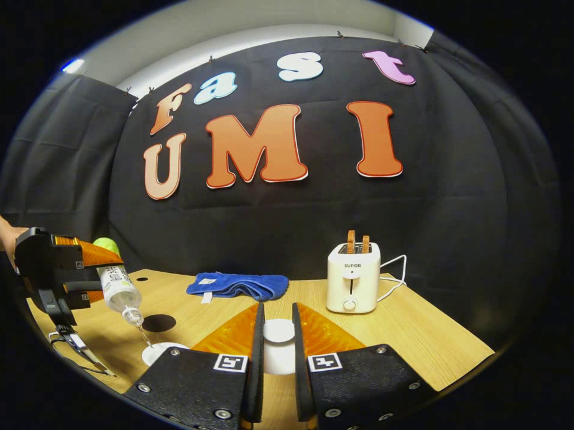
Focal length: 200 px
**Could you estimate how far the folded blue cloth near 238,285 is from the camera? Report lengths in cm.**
Its depth is about 52.2 cm.

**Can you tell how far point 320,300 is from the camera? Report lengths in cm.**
The depth is 46.0 cm.

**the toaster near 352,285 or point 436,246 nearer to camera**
The toaster near 352,285 is the nearer one.

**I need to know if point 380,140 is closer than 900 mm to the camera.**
Yes.

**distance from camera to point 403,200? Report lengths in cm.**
48.5 cm from the camera.

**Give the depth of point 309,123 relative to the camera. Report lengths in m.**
Point 309,123 sits about 0.542 m away.

